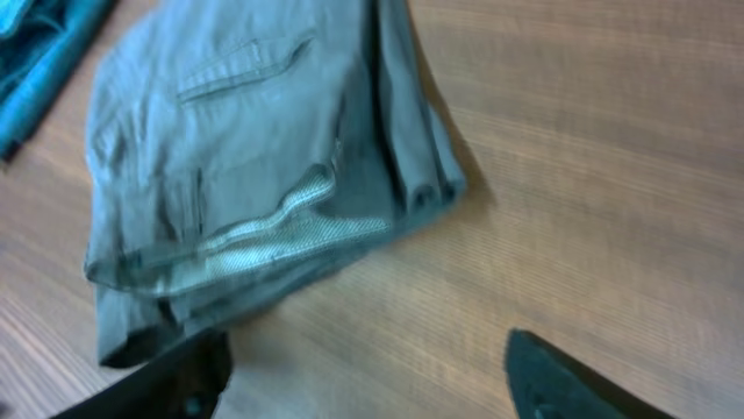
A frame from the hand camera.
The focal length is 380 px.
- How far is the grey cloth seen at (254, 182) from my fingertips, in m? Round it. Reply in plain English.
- The distance from the fingertips to the grey cloth seen at (254, 182) is 0.17 m.
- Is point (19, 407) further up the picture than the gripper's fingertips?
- No.
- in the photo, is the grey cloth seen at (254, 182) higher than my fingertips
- Yes.
